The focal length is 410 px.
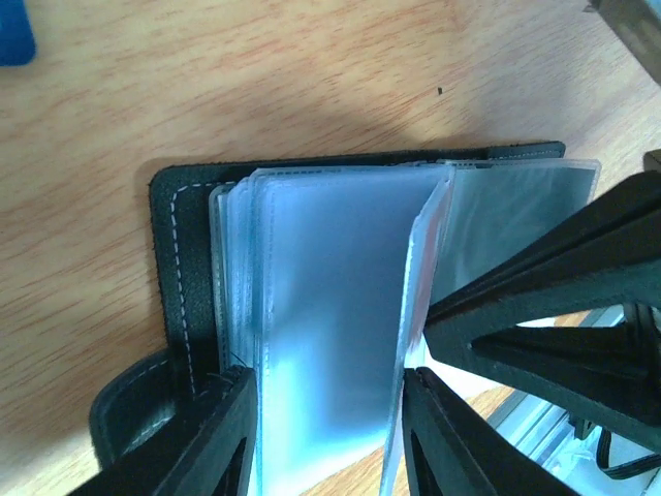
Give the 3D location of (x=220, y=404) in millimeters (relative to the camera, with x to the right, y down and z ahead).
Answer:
(-19, 29, 73)

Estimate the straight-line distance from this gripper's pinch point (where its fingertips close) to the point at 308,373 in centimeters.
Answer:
1.3

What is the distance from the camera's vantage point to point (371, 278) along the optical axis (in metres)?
0.109

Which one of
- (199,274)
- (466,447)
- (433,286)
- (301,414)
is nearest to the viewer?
(466,447)

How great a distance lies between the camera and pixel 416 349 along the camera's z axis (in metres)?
0.119

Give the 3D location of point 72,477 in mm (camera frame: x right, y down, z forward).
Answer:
(-57, 52, 90)

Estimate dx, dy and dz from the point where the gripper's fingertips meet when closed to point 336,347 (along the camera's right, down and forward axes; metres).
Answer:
(0.002, -0.006, 0.015)

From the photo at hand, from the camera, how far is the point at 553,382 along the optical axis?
0.111m

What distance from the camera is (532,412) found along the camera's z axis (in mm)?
249

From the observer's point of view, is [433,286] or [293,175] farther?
[433,286]

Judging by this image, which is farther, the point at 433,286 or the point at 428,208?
the point at 433,286

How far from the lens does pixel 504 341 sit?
0.124m

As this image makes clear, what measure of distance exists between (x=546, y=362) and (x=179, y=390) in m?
0.102

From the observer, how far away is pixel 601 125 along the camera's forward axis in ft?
0.588

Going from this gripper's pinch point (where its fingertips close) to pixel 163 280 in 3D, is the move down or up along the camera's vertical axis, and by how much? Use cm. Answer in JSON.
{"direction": "up", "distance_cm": 2.6}

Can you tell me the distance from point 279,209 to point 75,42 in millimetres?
45

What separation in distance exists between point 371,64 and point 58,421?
0.107 m

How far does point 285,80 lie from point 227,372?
0.212 feet

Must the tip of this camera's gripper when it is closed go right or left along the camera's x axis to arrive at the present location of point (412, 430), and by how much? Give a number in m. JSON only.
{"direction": "right", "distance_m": 0.019}

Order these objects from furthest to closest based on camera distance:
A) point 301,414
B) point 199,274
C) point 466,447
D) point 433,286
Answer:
point 433,286 > point 301,414 > point 199,274 > point 466,447

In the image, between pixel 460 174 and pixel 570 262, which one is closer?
pixel 570 262

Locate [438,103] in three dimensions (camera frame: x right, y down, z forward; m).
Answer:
(0.032, -0.041, 0.117)

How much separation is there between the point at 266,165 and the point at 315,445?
83mm

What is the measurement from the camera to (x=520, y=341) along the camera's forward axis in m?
0.124

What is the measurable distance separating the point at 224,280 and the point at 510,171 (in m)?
0.105

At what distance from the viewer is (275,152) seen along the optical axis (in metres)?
0.092

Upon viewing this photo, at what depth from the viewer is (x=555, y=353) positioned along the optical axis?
0.120 m
